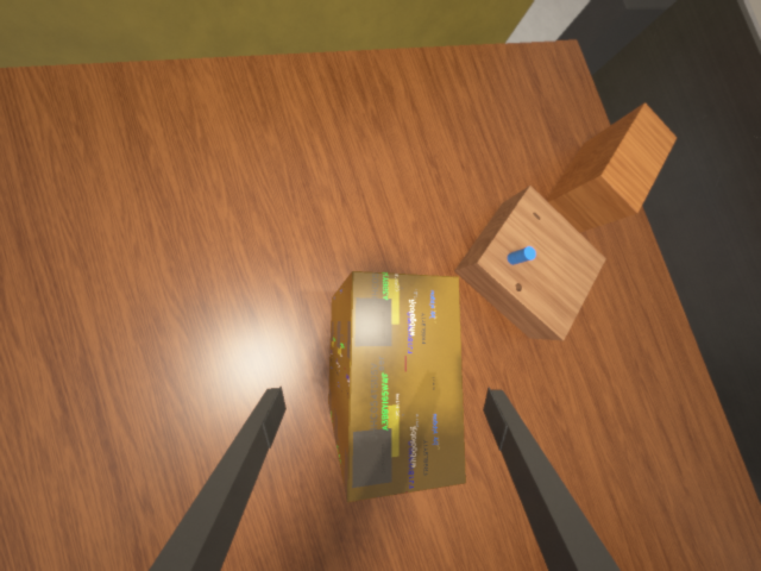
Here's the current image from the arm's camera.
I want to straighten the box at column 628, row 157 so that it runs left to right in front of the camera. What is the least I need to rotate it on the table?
51°
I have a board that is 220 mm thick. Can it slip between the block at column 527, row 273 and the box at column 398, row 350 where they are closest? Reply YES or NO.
NO
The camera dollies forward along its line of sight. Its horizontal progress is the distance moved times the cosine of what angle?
74°
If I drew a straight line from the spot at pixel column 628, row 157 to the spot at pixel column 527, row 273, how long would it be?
215 mm
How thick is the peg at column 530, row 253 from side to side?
16 mm
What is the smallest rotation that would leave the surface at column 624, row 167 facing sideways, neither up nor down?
90°
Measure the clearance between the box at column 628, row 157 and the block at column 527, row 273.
49 mm
